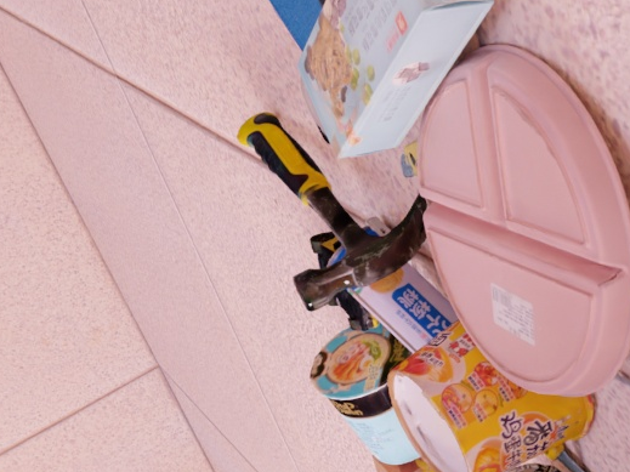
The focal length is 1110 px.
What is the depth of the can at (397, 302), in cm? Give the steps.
Opposite edges: (350, 292), (457, 320)
Physical size ≈ 9.3 cm
Apparent size = sqrt((457 - 350)^2 + (320 - 292)^2) = 111 px
Distance = focal length * physical size / apparent size = 1110 * 9.3 / 111 = 93.0 cm
